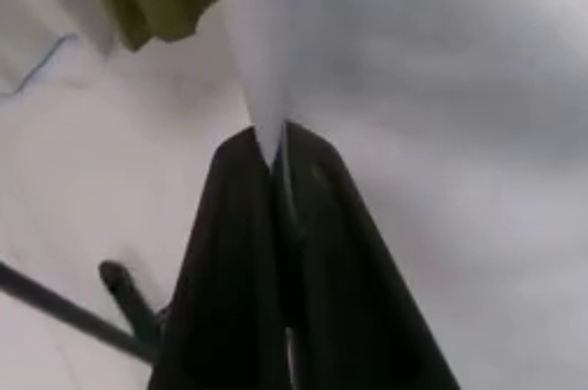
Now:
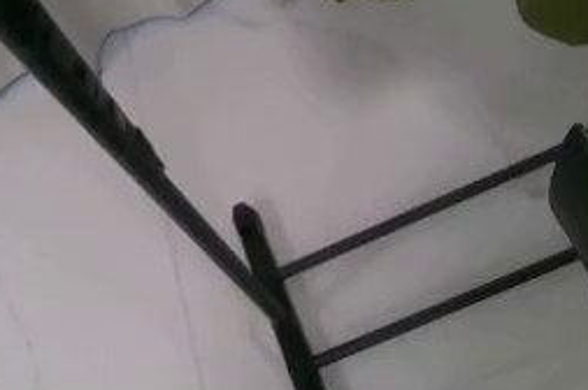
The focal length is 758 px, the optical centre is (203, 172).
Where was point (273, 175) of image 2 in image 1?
[130, 225]
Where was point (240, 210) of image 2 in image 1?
[106, 268]
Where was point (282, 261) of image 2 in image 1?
[156, 306]
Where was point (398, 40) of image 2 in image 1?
[220, 70]
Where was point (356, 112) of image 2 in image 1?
[196, 147]
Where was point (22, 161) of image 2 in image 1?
out of view
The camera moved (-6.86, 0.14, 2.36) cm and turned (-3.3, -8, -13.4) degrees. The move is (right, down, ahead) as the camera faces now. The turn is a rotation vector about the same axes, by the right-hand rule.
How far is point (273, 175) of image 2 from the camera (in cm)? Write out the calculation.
Same point in image 1: (130, 225)
Lens distortion: small
With the camera's turn undone = (130, 225) rotated by (3.3, 8, 13.4) degrees = (230, 176)
Disparity in x = 230 - 273 = -43 px
Pixels from centre = 230 - 203 = 27 px
Depth = (focal length * move right - pixels from centre * move ahead) / disparity = (758 * (-6.86) - 27 * 2.36) / (-43) = (-5199.88 - 63.72) / (-43) = -5263.6 / (-43) = 122.4 cm
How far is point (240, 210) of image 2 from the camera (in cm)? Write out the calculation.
Same point in image 1: (106, 268)
Lens distortion: small
With the camera's turn undone = (106, 268) rotated by (3.3, 8, 13.4) degrees = (197, 211)
Disparity in x = 197 - 240 = -43 px
Pixels from centre = 197 - 203 = -6 px
Depth = (focal length * move right - pixels from centre * move ahead) / disparity = (758 * (-6.86) - (-6) * 2.36) / (-43) = (-5199.88 - (-14.16)) / (-43) = -5185.72 / (-43) = 120.6 cm
